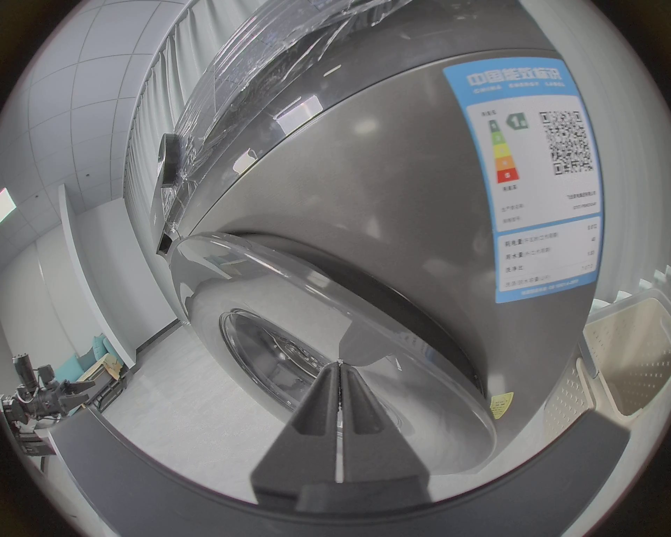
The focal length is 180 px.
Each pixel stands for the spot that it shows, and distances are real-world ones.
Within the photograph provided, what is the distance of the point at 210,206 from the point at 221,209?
0.016 metres

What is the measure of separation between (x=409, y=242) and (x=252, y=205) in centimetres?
10.3

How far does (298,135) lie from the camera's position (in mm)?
80

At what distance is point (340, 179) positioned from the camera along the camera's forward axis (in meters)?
0.084

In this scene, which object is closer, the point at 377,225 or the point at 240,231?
the point at 377,225

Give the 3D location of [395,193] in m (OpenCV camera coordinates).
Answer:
(0.028, -0.034, 0.077)

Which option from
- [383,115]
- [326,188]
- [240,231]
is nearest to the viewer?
[383,115]

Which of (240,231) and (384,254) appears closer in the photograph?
(384,254)

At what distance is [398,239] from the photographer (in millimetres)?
87

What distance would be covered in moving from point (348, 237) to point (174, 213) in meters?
0.217

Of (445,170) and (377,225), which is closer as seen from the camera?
(445,170)

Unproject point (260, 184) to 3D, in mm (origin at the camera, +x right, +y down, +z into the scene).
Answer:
(-48, -53, 104)

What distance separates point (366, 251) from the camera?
3.75 inches

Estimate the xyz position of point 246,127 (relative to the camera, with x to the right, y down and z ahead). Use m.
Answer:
(-0.055, -0.086, 0.087)

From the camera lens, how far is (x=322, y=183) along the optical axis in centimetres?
8.9

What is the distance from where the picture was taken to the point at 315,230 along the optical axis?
103mm

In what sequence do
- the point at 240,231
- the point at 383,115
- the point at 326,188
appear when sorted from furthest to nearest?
the point at 240,231 → the point at 326,188 → the point at 383,115

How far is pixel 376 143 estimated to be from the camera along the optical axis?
0.230 feet

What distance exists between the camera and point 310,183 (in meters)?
0.092

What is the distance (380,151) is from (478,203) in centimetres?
4.9

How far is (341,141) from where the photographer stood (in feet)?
0.247

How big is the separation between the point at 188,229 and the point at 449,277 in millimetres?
245

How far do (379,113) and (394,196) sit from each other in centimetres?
3.8
